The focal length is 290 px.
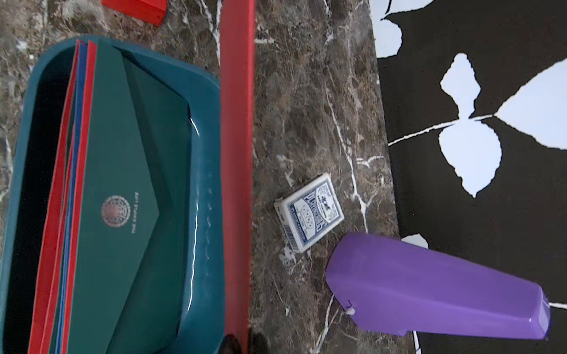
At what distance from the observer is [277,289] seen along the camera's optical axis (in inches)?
13.91

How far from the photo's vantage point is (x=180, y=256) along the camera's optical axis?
10.19 inches

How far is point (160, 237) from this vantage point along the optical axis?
23.0cm

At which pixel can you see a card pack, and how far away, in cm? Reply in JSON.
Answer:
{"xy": [311, 213], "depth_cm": 37.6}

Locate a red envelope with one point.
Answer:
(238, 141)

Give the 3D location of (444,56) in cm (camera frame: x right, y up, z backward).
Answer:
(24.6, 17.5, -49.4)

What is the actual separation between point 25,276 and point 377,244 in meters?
0.365

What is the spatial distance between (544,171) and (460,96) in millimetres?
140

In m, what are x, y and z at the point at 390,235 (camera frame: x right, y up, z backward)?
(0.174, -0.091, -0.510)

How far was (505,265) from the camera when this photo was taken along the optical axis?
0.453 metres

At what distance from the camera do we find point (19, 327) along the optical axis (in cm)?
15.3

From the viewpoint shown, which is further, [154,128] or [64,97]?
[154,128]

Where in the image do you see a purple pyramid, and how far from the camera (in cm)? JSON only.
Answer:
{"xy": [435, 295], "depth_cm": 32.0}

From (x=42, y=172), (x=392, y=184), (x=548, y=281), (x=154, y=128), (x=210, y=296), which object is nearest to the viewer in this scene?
(x=42, y=172)

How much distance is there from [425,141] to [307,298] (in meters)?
0.319

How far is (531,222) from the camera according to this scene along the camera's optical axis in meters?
0.431

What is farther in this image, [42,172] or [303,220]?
[303,220]

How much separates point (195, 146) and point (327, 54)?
277mm

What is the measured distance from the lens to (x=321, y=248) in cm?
40.7

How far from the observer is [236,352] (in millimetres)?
79
